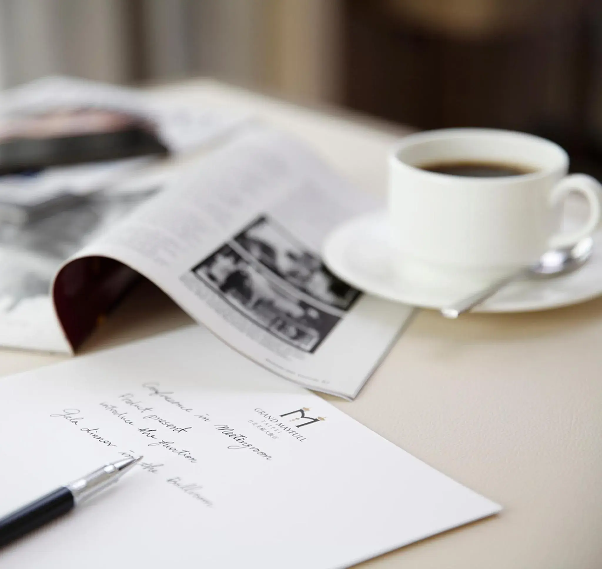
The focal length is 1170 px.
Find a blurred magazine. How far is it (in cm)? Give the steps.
Location: (245, 263)
Endpoints: (106, 232), (411, 311)
Size in pixels = sqrt((411 - 106)^2 + (311 - 232)^2) = 315 px
Physical size ≈ 14.2 cm
Depth = focal length * physical size / size in pixels = 1170 * 14.2 / 315 = 52.7 cm
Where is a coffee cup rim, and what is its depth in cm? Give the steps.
Location: (477, 133)
Endpoints: (390, 150), (567, 159)
Size in pixels = sqrt((567 - 390)^2 + (159 - 150)^2) = 177 px
Physical size ≈ 8.4 cm
Depth = focal length * physical size / size in pixels = 1170 * 8.4 / 177 = 55.5 cm
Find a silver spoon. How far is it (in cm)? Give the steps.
Location: (534, 271)
Endpoints: (442, 313), (592, 245)
Size in pixels = sqrt((592 - 442)^2 + (313 - 245)^2) = 165 px
Physical size ≈ 7.6 cm
Depth = focal length * physical size / size in pixels = 1170 * 7.6 / 165 = 53.9 cm
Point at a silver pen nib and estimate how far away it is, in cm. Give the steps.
Location: (100, 478)
Endpoints: (73, 494), (141, 456)
Size in pixels = sqrt((141 - 73)^2 + (494 - 456)^2) = 78 px
Physical size ≈ 2.7 cm
Depth = focal length * physical size / size in pixels = 1170 * 2.7 / 78 = 40.5 cm
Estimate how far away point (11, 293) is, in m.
0.53
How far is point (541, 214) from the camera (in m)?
0.52
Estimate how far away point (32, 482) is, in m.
0.41
